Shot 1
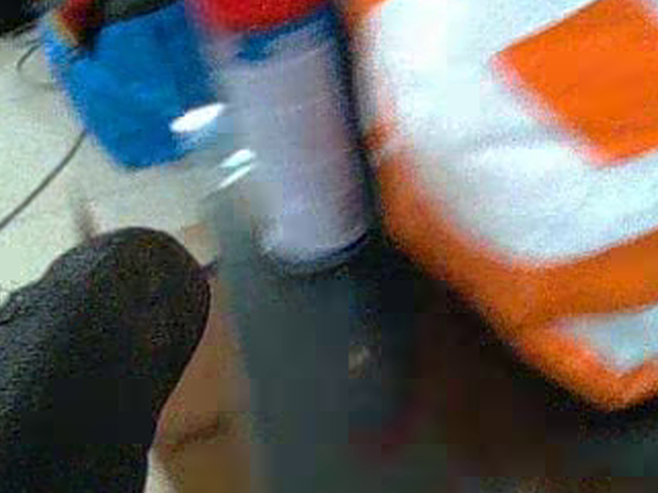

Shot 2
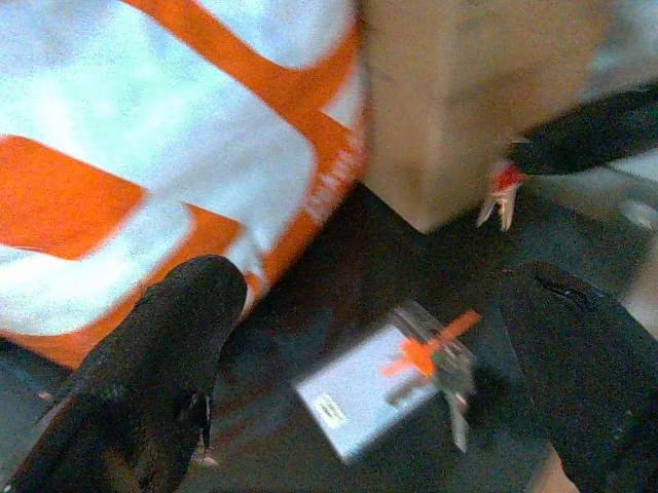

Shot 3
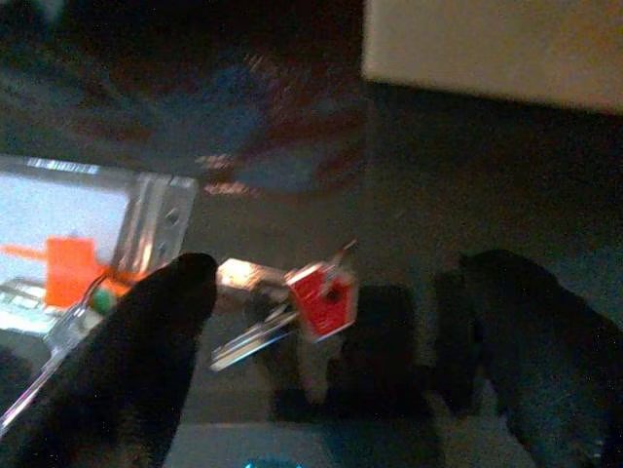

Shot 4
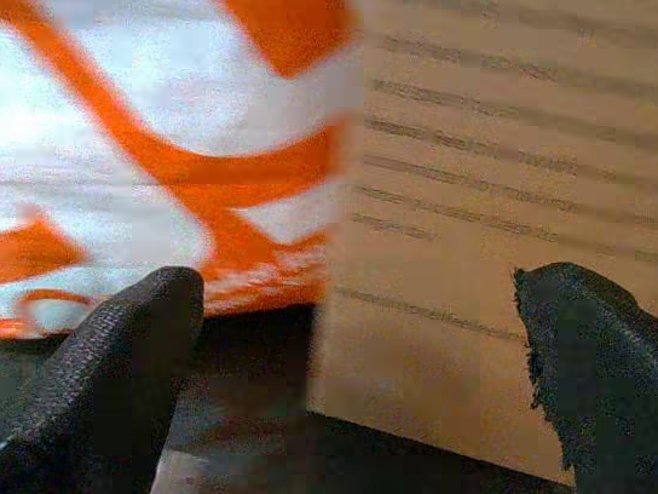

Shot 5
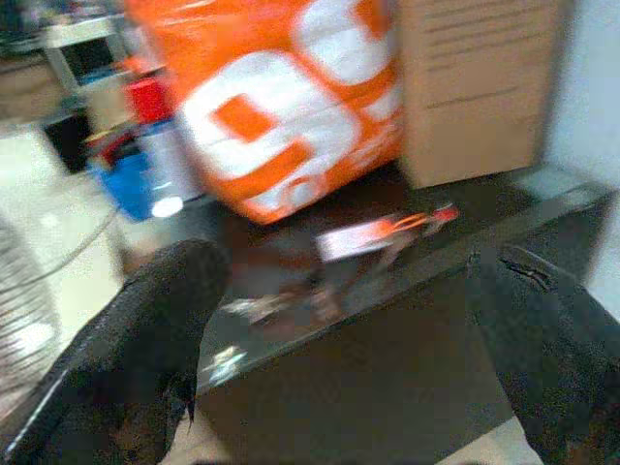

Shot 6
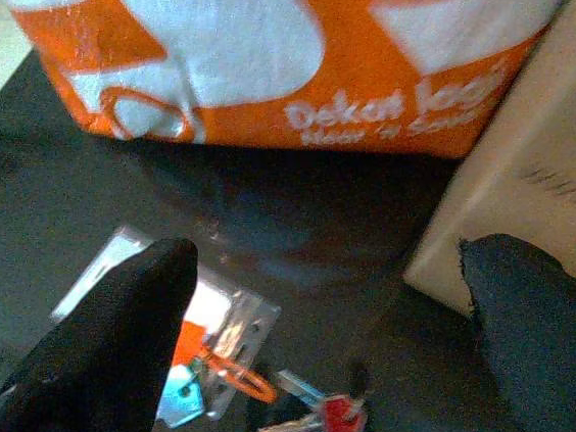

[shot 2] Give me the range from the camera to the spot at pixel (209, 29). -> 17 cm
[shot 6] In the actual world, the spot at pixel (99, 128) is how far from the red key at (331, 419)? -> 19 cm
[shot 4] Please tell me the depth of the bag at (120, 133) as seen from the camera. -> 21 cm
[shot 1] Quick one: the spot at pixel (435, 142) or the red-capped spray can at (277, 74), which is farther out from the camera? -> the red-capped spray can at (277, 74)
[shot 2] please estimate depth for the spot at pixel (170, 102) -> 17 cm
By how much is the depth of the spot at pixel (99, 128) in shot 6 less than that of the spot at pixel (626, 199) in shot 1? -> 4 cm
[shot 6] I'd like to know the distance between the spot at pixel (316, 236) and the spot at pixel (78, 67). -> 14 cm
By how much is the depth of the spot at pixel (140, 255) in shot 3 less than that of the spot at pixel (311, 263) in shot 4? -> 15 cm
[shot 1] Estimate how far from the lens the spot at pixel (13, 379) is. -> 7 cm
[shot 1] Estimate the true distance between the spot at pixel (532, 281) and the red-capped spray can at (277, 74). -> 14 cm
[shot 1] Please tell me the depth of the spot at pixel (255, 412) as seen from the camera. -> 38 cm
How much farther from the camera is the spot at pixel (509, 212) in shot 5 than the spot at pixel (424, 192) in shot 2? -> 17 cm
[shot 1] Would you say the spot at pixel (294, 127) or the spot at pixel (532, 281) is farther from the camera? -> the spot at pixel (294, 127)
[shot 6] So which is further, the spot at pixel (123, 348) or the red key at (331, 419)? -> the red key at (331, 419)
